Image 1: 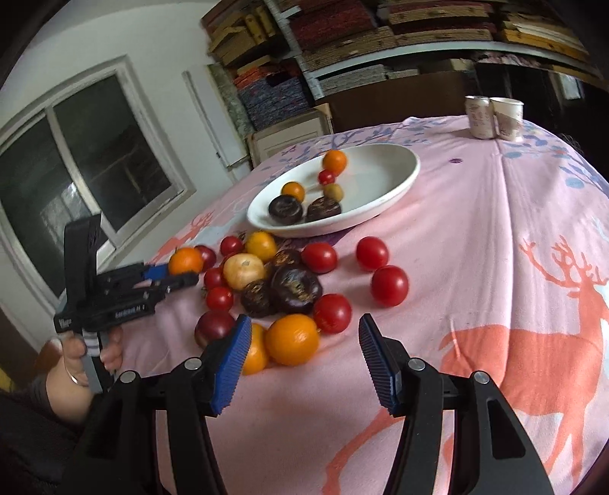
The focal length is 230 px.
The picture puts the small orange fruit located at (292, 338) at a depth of 14.4 cm.
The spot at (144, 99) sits 93.5 cm from the camera.
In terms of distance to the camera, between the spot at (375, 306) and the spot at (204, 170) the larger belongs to the spot at (204, 170).
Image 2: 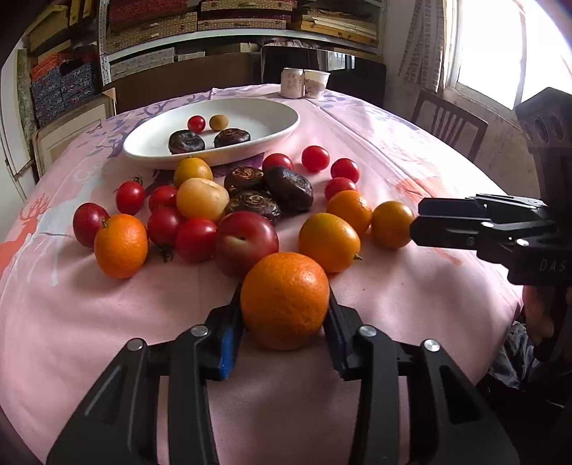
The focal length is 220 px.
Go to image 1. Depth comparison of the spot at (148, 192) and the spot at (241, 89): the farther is the spot at (241, 89).
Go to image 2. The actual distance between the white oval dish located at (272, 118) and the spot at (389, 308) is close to 32.0 cm.
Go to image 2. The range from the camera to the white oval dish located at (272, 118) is 32.1 cm.
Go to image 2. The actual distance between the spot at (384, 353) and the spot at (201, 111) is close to 43.7 cm.
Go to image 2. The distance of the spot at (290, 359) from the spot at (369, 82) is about 173.6 cm.
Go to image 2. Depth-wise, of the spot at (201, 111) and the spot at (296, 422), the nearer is the spot at (296, 422).
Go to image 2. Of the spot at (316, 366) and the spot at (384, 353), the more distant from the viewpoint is the spot at (316, 366).
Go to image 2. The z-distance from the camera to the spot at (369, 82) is 122.0 cm.
